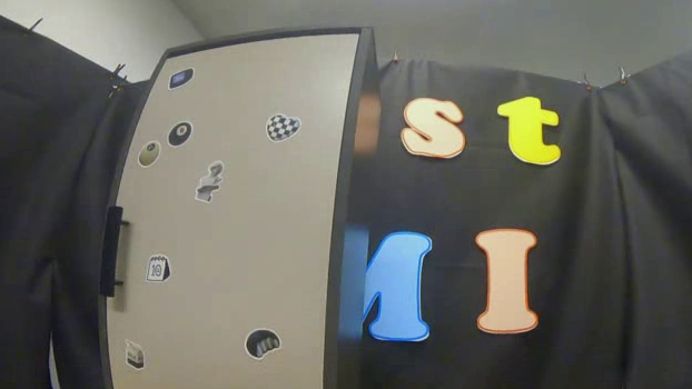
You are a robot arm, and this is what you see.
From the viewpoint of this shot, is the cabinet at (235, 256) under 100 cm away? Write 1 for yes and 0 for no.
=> 1
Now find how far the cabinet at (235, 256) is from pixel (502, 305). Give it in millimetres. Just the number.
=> 668
